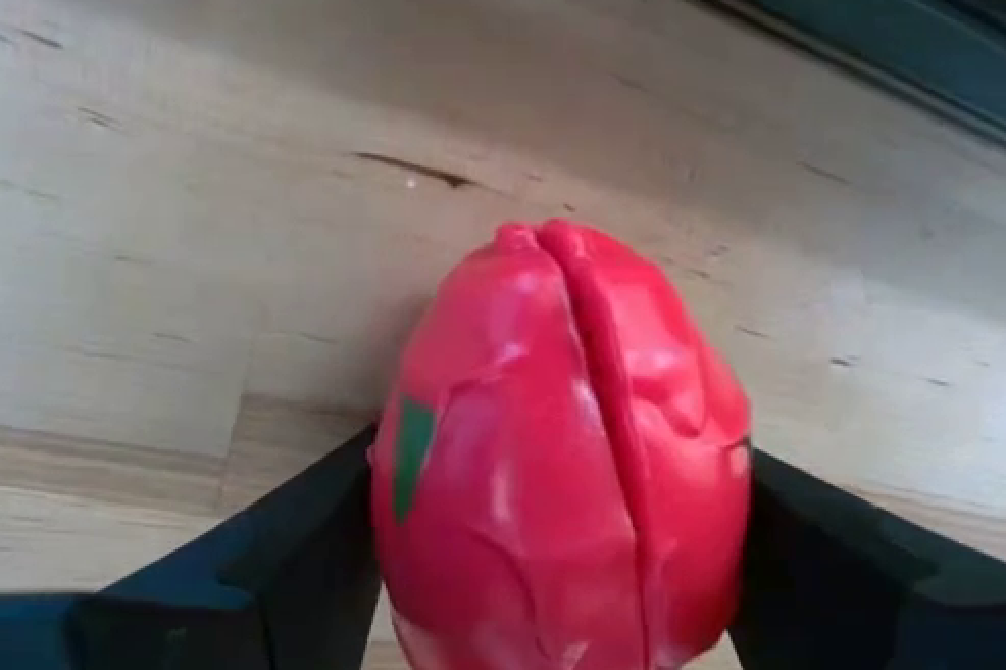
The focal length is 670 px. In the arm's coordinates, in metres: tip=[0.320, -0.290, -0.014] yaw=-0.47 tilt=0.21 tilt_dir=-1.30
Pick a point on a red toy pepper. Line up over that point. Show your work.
Red toy pepper: at (558, 454)
Going straight down, the gripper lands at: (546, 454)
Offset right in the image ≈ -0.007 m
Offset up in the image ≈ 0.025 m
Image right, in the arm's axes = (cos(yaw), sin(yaw)) = (cos(-0.47), sin(-0.47)) = (0.892, -0.453)
Image up, in the arm's axes = (-sin(yaw), cos(yaw)) = (0.453, 0.892)
Move = offset right · image right + offset up · image up = -0.007 · (0.892, -0.453) + 0.025 · (0.453, 0.892) = (0.005, 0.025) m
Goal = tip + move = (0.320, -0.290) + (0.005, 0.025) = (0.325, -0.265) m
Length of the move = √(0.005² + 0.025²) = 0.025 m
Lined up to begin with (within 0.02 m)? 0.025 ≥ 0.02, so no
